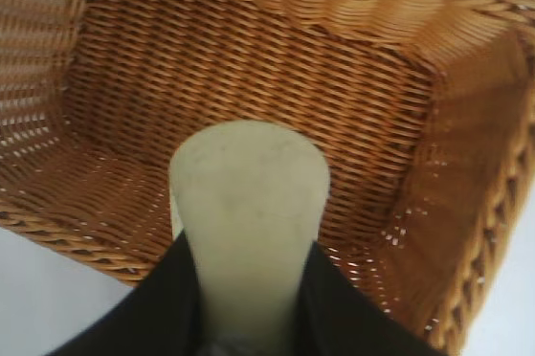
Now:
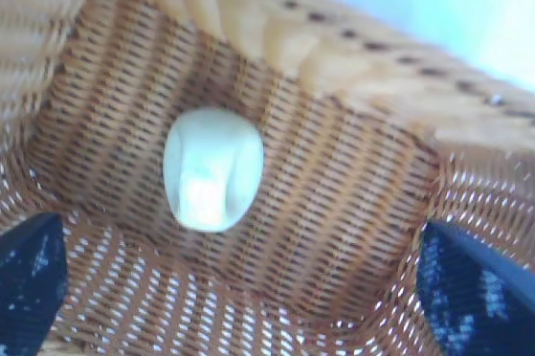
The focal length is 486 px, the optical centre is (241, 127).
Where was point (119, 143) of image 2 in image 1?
[137, 88]
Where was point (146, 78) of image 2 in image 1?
[154, 30]
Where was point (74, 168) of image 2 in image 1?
[101, 114]
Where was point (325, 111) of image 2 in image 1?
[316, 41]
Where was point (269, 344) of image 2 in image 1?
hidden
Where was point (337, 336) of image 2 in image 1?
[351, 257]
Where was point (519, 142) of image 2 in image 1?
[483, 26]
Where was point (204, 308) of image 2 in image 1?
hidden
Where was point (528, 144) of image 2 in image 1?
[492, 27]
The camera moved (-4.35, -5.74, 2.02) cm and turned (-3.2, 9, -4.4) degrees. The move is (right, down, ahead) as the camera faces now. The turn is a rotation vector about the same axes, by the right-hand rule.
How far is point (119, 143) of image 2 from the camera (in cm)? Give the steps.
In image 1: (137, 88)
Lens distortion: small
With the camera's turn undone = (137, 88) rotated by (3.2, -9, 4.4) degrees = (57, 47)
Shift in y = 47 - 143 = -96 px
Pixels from centre = 47 - 127 = -80 px
Depth = (focal length * move down - pixels from centre * move ahead) / shift = (486 * (-5.74) - (-80) * 2.02) / (-96) = (-2789.64 - (-161.6)) / (-96) = -2628.04 / (-96) = 27.4 cm
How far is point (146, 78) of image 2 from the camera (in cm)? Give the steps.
In image 1: (154, 30)
Lens distortion: small
With the camera's turn undone = (154, 30) rotated by (3.2, -9, 4.4) degrees = (80, -13)
Shift in y = -13 - 78 = -91 px
Pixels from centre = -13 - 127 = -140 px
Depth = (focal length * move down - pixels from centre * move ahead) / shift = (486 * (-5.74) - (-140) * 2.02) / (-91) = (-2789.64 - (-282.8)) / (-91) = -2506.84 / (-91) = 27.5 cm
